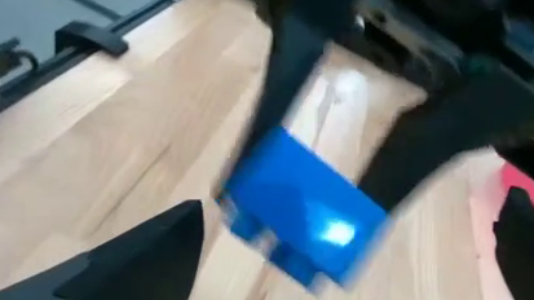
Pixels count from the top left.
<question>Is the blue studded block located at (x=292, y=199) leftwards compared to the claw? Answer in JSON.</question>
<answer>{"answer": true}</answer>
